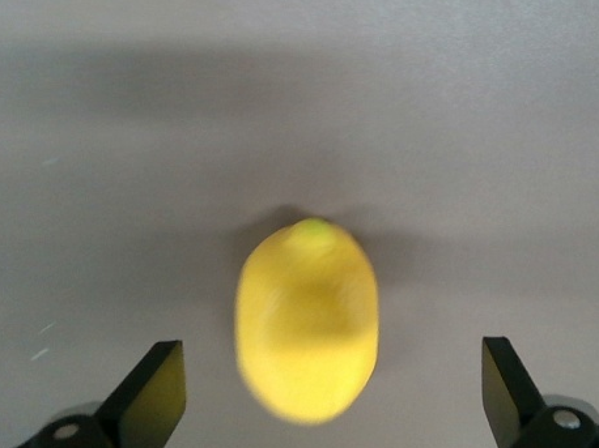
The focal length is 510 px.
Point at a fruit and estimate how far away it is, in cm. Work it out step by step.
Location: (332, 378)
Opposite edges: (307, 218), (307, 423)
Size in the image = 423 - 218 = 205 px
Physical size ≈ 8.7 cm
Depth = focal length · physical size / size in the image = 510 · 8.7 / 205 = 21.6 cm
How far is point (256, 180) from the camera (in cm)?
23.1
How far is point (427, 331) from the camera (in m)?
0.258
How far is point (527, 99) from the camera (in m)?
0.228
